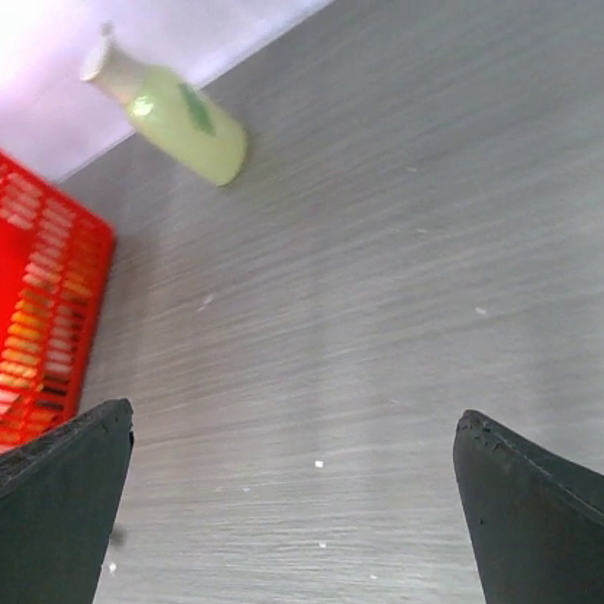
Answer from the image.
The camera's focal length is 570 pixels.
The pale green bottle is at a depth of 57.5cm.
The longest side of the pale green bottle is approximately 18.5cm.
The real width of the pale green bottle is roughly 7.2cm.
